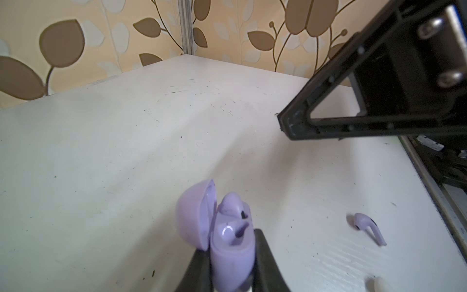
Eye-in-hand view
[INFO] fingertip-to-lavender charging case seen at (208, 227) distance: 0.02 m
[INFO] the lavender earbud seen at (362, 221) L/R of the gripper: right
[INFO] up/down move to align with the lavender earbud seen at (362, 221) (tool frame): down 0.06 m
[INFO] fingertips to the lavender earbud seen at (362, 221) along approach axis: 0.06 m
